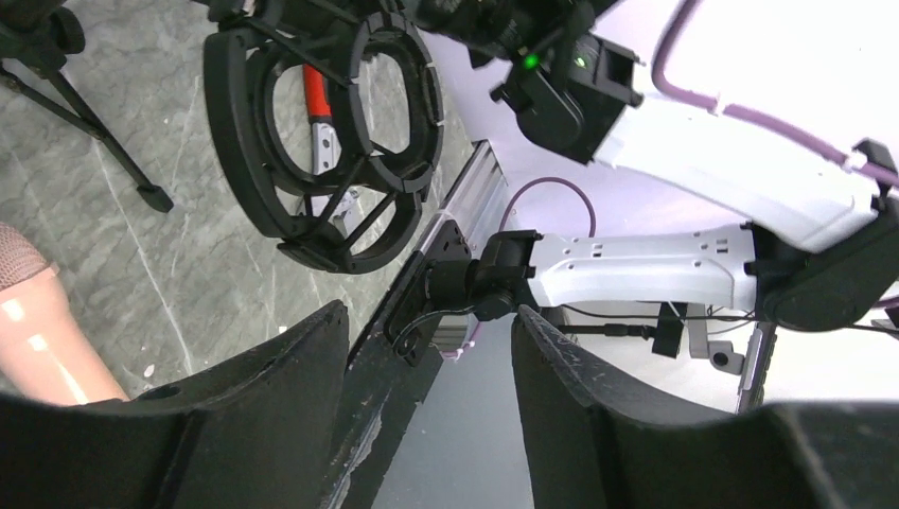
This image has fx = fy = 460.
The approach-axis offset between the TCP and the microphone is 18 mm.
